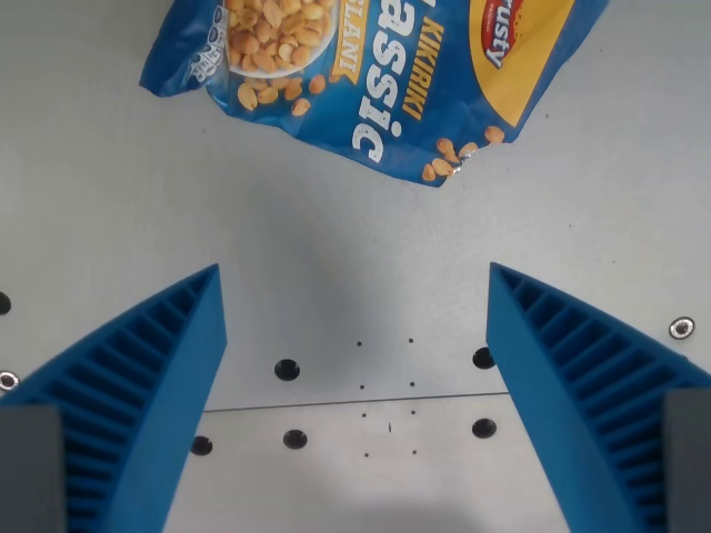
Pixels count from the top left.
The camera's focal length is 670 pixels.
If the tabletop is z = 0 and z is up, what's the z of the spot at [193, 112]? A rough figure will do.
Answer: about 0 centimeters
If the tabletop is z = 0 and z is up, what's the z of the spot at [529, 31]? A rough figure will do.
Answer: about 3 centimeters
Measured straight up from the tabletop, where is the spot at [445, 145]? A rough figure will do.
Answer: about 3 centimeters
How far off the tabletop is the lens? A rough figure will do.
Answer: about 41 centimeters
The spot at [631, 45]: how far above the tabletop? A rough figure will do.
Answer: about 0 centimeters
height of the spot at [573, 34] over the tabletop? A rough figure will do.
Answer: about 3 centimeters
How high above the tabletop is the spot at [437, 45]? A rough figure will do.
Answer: about 2 centimeters
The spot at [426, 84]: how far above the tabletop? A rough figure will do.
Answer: about 2 centimeters
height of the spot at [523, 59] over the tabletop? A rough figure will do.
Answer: about 3 centimeters
